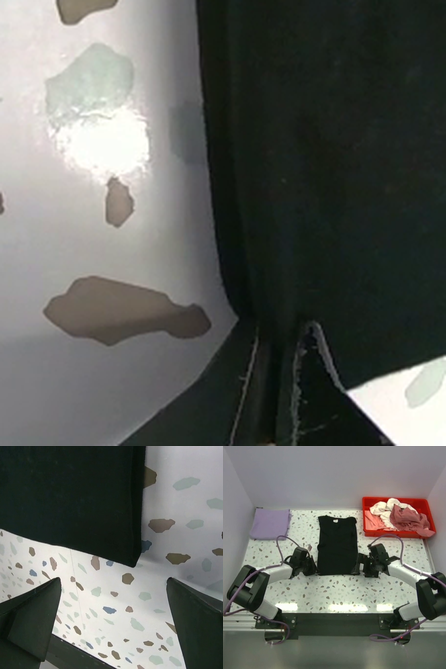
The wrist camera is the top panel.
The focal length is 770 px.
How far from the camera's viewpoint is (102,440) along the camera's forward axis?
145mm

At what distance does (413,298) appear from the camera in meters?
0.159

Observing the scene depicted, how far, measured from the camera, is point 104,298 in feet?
0.444

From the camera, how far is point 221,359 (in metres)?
0.118

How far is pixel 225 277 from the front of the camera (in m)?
0.144

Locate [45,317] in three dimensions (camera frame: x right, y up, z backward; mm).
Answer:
(-29, -16, -132)

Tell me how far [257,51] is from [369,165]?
0.032 meters

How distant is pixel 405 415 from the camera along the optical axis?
0.597 ft

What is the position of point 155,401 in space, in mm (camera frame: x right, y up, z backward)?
(-12, -34, -147)

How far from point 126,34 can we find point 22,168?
26 mm

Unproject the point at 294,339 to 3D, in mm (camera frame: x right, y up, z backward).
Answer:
(12, -19, -128)

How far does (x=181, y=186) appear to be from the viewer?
0.135m

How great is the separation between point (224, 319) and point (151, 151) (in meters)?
0.037

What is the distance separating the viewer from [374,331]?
0.518 feet

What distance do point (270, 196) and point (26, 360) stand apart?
50mm

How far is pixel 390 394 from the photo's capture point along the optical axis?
0.580 ft

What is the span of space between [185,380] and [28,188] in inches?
1.94
